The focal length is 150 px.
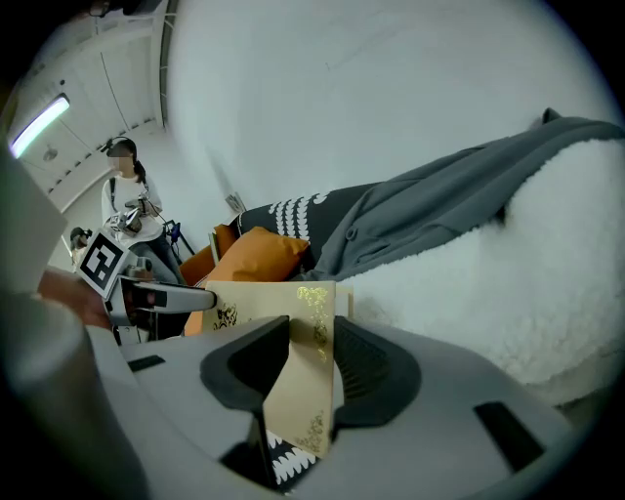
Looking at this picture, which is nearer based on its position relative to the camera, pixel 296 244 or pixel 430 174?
pixel 430 174

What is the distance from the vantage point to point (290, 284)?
0.385 ft

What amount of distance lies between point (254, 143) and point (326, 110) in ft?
1.17

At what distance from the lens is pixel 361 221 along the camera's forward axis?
26.6 centimetres

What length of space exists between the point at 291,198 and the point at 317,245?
0.23 metres

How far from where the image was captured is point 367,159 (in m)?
0.28

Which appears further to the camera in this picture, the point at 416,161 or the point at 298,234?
the point at 298,234

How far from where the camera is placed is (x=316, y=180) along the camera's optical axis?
409mm

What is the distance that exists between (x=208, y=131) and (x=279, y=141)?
718 mm

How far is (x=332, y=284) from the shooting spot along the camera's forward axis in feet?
0.35

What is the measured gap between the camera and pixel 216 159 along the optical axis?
2.548 ft

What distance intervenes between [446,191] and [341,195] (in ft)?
0.74

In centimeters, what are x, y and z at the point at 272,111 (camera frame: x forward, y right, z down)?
(35.0, -12.6, -41.8)

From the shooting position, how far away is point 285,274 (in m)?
0.43

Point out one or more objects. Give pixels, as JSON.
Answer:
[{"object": "book", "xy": [301, 376]}, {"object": "person", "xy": [126, 200]}]

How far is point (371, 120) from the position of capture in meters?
0.23

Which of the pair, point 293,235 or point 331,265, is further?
point 293,235

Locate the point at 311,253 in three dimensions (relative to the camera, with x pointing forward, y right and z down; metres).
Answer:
(0.450, -0.008, 0.020)
